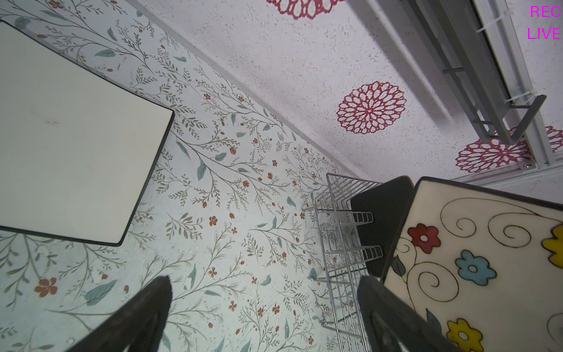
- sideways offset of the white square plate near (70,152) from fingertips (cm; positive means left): 24.9
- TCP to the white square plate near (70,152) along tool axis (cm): 18.3
